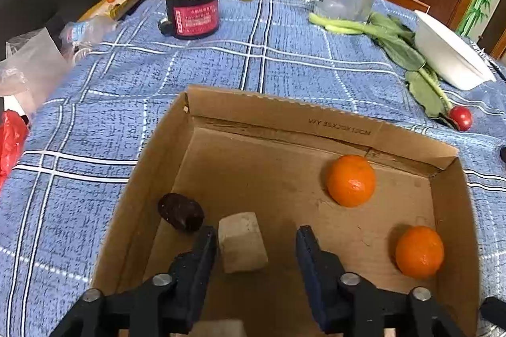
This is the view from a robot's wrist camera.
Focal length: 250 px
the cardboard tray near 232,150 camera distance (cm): 16.6
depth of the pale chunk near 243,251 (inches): 4.4
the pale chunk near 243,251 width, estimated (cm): 2.1
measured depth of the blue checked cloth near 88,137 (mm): 159
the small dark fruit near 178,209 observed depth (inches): 5.0
